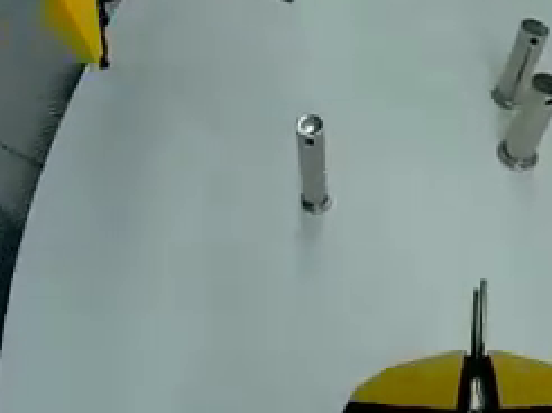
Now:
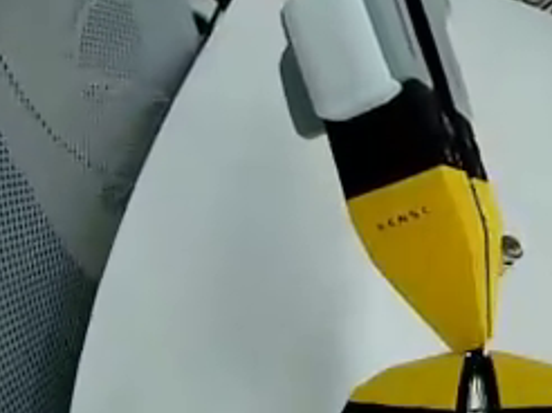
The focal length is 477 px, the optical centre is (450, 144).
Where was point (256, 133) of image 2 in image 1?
[141, 90]
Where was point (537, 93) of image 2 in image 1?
out of view
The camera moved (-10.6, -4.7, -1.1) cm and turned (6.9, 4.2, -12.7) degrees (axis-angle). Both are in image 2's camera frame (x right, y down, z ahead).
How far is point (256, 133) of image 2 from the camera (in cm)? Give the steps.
Match in image 1: (141, 90)
Lens distortion: too large to triangulate
Estimated depth ~ 28.4 cm
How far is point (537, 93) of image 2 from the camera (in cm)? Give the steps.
Match in image 1: out of view, so can't triangulate
Estimated depth ~ 45.0 cm
